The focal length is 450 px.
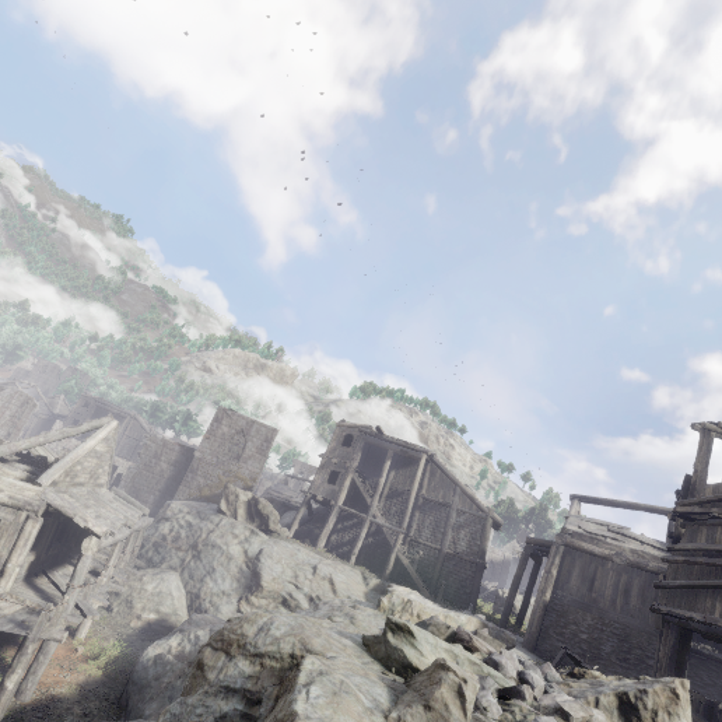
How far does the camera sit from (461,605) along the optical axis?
27710mm

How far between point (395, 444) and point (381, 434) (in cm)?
119

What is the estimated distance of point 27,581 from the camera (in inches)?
610

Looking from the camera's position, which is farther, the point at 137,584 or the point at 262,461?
the point at 262,461

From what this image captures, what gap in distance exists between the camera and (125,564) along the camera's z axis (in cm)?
2243

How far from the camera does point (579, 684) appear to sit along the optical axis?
29.8 ft

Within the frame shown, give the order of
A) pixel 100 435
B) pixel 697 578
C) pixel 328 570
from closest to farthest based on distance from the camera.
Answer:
pixel 697 578 → pixel 100 435 → pixel 328 570

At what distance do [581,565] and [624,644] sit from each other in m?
3.26

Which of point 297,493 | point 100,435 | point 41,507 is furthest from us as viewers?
point 297,493

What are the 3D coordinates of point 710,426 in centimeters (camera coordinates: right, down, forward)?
(1136, 220, 1454)

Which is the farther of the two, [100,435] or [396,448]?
[396,448]

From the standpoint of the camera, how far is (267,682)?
20.3 feet

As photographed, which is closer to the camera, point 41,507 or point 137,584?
point 41,507

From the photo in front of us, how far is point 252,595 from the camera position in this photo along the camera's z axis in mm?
22365

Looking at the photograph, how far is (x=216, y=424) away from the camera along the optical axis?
41.8 meters

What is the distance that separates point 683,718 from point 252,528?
842 inches

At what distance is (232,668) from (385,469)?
963 inches

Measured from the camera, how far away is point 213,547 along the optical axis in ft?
81.4

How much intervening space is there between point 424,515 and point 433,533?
1305 millimetres

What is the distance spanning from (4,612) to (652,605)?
63.5ft

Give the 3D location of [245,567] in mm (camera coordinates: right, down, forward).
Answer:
(-6174, 11148, 23620)

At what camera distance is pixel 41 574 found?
1639 cm

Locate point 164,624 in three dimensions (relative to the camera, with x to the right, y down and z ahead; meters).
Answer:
(-9.38, 12.68, 21.02)
